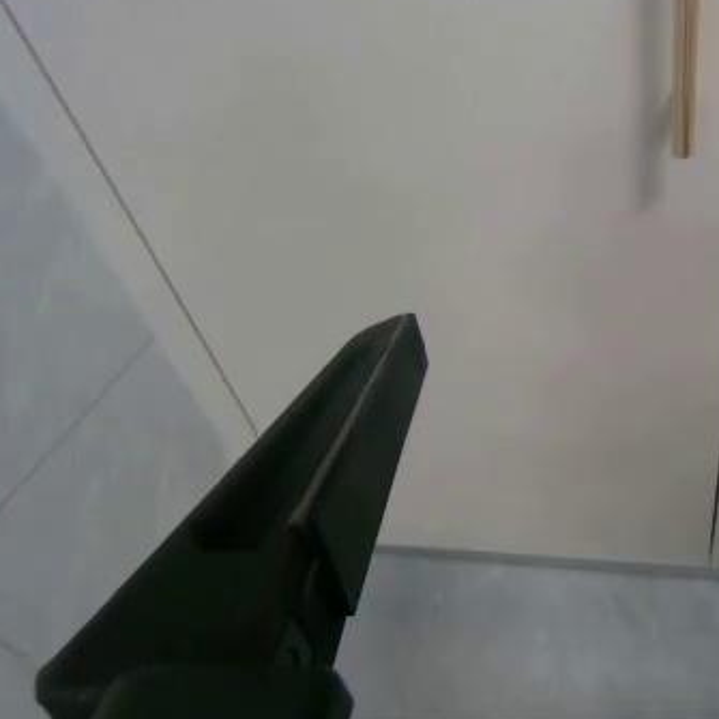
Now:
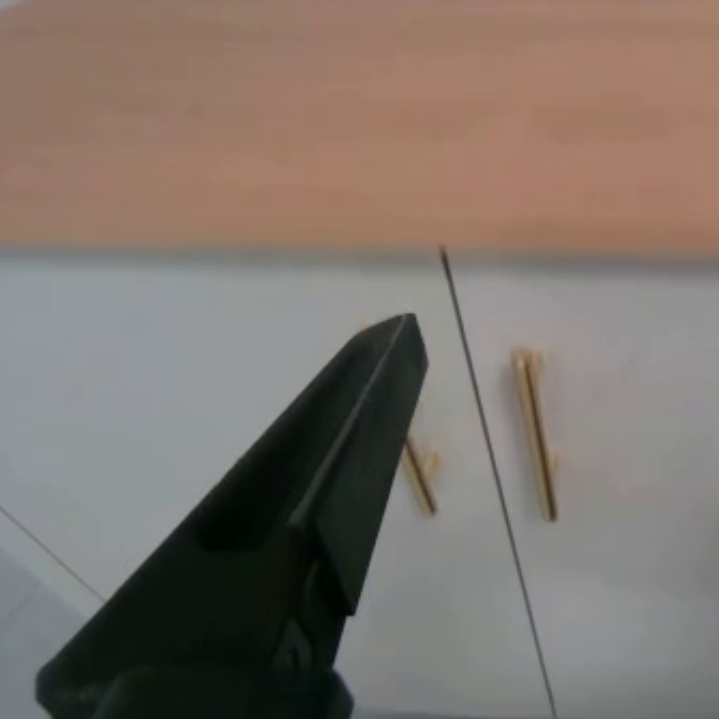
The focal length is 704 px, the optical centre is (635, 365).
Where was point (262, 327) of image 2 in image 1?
out of view
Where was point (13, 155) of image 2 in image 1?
out of view
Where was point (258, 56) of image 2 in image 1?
out of view
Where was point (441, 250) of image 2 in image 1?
out of view
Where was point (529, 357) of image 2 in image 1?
out of view
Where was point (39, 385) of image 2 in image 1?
out of view
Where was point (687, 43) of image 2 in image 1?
out of view
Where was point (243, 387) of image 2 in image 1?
out of view
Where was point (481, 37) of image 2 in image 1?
out of view
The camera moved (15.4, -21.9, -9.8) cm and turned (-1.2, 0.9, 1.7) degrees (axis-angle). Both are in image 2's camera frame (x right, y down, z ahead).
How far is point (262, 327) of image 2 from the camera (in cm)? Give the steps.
Same point in image 1: out of view, so can't triangulate
Depth by eye ≈ 37.1 cm
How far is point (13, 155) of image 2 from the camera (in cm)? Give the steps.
Same point in image 1: out of view, so can't triangulate
Depth by eye ≈ 36.1 cm
